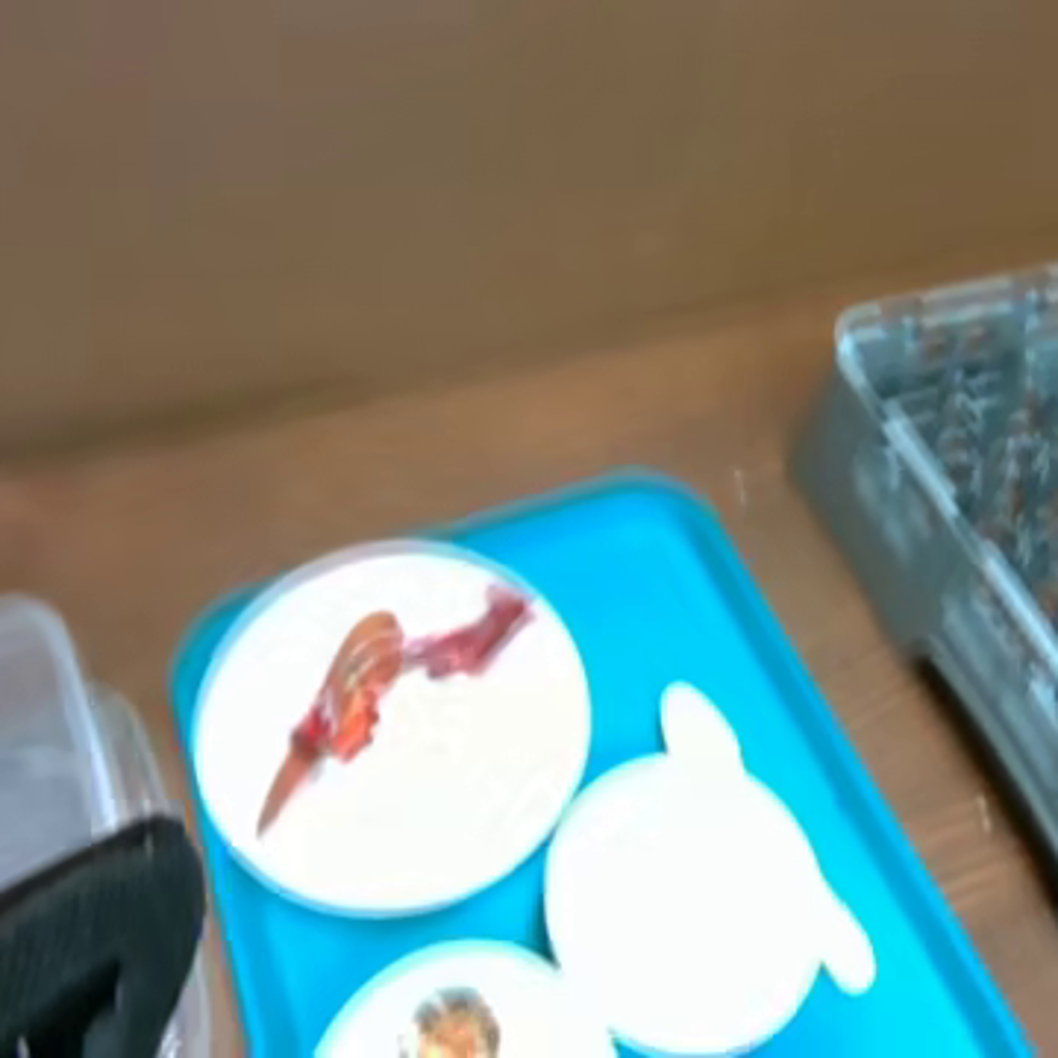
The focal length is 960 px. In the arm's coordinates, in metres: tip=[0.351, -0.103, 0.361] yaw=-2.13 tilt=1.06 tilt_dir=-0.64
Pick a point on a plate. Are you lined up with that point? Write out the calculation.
Plate: at (407, 768)
Spot straight below the gripper: below the image
Gap right in the image ≈ -0.068 m
Gap up in the image ≈ 0.138 m
Image right, in the arm's axes = (cos(yaw), sin(yaw)) = (cos(-2.13), sin(-2.13)) = (-0.531, -0.848)
Image up, in the arm's axes = (-sin(yaw), cos(yaw)) = (0.848, -0.531)
Move = gap right * image right + gap up * image up = -0.068 * (-0.531, -0.848) + 0.138 * (0.848, -0.531) = (0.153, -0.016) m
Target = tip + move = (0.351, -0.103) + (0.153, -0.016) = (0.504, -0.119) m
Distance to move = sqrt(0.153^2 + (-0.016)^2) = 0.154 m
Lined up (within 0.02 m)? 0.154 >= 0.02, so no
